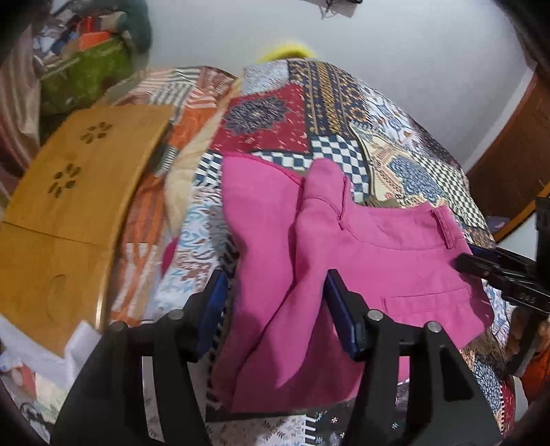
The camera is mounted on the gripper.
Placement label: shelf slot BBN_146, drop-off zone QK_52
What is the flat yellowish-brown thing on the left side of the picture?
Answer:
It looks like a wooden panel with dark flower-like marks on it.
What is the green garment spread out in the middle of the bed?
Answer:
The garment in the middle of the bed is pink, not green.
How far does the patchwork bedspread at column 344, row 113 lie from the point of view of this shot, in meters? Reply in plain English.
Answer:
0.366 metres or so.
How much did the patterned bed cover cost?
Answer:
Can't tell from the photo.
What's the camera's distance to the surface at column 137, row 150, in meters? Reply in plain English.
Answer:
I'd estimate 0.295 metres.
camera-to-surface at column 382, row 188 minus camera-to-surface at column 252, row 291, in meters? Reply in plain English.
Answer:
The surface at column 382, row 188 is farther by 0.185 metres.
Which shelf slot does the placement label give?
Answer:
The label gives shelf slot BBN_146.
